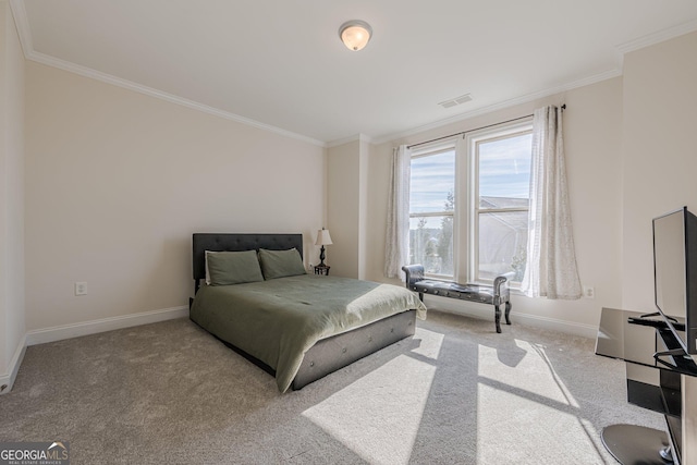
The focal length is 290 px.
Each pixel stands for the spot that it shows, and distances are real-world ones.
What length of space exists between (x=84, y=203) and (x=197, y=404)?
2.48 meters

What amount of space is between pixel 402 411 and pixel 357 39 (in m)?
2.70

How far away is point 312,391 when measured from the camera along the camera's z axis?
2.05 meters

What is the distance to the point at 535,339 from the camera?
9.98 feet

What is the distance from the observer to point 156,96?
3.42m

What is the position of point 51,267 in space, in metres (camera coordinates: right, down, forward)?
(-2.85, 0.33, 2.82)

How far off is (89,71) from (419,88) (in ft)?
11.3

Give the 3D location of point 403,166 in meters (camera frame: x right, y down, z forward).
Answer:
(0.86, -1.04, 4.59)

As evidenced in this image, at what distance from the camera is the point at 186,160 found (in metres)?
3.68

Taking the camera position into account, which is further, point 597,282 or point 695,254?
point 597,282

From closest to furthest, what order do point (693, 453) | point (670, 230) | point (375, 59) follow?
point (693, 453)
point (670, 230)
point (375, 59)

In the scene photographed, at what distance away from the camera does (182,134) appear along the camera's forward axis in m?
3.64

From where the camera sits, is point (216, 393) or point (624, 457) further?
point (216, 393)

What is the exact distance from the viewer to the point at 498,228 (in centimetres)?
380

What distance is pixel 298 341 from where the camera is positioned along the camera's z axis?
6.68ft

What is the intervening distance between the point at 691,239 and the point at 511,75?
2496 millimetres

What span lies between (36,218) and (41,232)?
0.14m

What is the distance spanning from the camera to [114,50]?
263 centimetres

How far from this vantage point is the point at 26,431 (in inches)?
62.4

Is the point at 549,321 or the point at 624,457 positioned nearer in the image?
the point at 624,457

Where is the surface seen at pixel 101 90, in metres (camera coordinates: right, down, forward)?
(-2.59, -1.48, 3.07)

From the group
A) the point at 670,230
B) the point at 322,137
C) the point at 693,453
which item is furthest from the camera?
the point at 322,137

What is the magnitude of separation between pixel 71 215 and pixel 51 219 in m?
0.14
